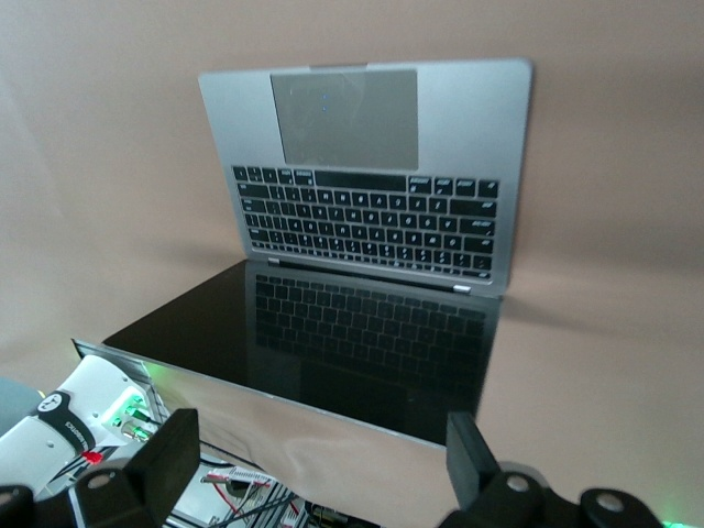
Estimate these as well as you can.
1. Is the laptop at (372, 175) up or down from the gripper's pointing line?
up
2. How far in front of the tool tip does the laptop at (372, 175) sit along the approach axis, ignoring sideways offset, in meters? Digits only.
0.245
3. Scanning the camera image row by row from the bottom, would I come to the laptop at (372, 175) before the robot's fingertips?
no
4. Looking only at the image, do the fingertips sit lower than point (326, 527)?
no
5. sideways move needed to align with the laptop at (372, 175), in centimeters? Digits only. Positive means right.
2.9
